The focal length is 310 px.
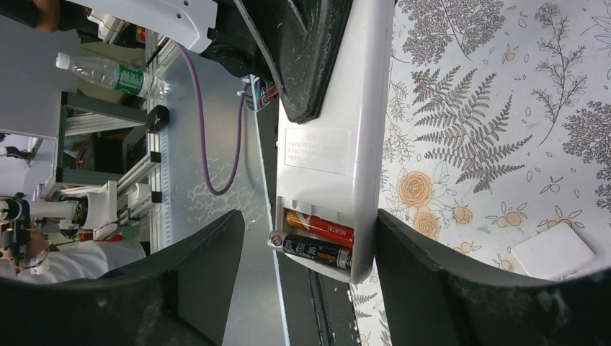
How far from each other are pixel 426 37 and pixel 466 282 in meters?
0.362

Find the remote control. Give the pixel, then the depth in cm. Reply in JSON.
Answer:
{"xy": [339, 108], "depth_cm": 12.7}

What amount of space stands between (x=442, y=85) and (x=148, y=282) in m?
0.352

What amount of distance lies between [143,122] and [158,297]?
261.7 centimetres

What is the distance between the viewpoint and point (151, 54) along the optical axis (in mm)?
932

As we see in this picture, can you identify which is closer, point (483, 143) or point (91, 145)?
point (483, 143)

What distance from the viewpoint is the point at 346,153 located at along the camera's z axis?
0.126 meters

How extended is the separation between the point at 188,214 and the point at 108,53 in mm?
2167

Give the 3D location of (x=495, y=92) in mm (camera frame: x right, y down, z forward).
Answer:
(184, -83, 305)

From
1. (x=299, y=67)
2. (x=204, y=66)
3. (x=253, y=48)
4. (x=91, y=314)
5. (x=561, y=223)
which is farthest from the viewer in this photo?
(x=204, y=66)

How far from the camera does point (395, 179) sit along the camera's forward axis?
0.365m

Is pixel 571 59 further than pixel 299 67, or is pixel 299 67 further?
pixel 571 59

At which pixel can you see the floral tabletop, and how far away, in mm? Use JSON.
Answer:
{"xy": [504, 86], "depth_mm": 299}

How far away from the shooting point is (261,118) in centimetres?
53.9

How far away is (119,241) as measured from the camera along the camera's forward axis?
100.8 centimetres

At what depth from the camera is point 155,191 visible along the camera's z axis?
0.768 m

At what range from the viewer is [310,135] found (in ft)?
0.453

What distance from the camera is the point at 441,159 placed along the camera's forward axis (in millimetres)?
333

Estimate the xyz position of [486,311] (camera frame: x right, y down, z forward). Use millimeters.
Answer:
(30, 23, 53)
